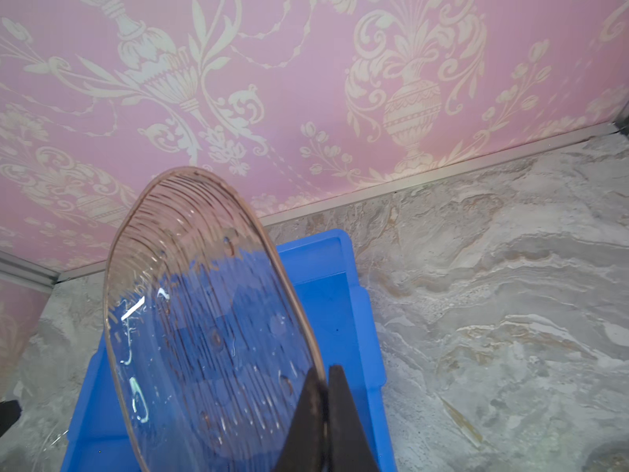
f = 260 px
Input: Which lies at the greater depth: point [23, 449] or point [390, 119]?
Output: The farther one is point [23, 449].
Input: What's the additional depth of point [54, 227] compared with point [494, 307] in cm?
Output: About 21.5 cm further away.
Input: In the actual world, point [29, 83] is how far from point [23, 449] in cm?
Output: About 52.8 cm.
